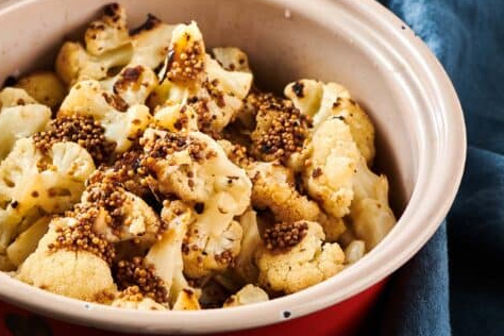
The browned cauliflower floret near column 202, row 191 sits 46 centimeters from the camera.
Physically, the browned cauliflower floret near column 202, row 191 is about 5 centimeters in length.
